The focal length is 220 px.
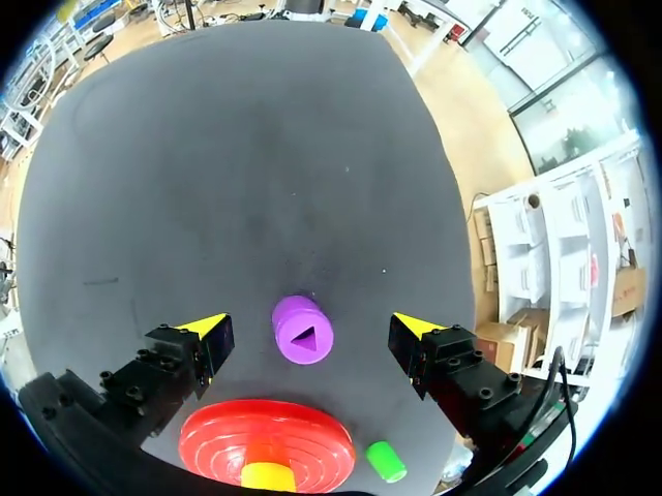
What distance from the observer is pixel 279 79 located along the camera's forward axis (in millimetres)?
178

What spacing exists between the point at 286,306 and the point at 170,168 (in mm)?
150

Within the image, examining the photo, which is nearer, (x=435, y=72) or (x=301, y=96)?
(x=301, y=96)

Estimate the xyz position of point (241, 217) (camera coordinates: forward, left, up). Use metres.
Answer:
(0.157, 0.058, 0.018)

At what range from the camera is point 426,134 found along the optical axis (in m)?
0.201

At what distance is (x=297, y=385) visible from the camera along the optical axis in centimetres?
14.8

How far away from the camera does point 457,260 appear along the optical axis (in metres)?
0.187

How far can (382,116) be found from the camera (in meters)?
0.193

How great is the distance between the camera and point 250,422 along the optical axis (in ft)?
0.386

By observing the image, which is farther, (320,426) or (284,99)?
(284,99)

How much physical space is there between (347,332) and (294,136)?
6.58 inches

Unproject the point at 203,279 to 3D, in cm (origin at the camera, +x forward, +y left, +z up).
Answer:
(14.6, 8.6, -2.8)

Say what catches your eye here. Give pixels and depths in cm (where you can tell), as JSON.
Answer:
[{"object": "purple cylinder", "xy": [304, 332], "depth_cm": 11.2}, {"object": "green cylinder", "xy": [385, 460]}]

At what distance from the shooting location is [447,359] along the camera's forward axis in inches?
2.43

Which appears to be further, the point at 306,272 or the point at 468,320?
the point at 468,320

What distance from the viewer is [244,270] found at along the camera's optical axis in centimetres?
15.3

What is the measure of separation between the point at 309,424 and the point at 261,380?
56mm

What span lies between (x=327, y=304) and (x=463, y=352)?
0.110 meters
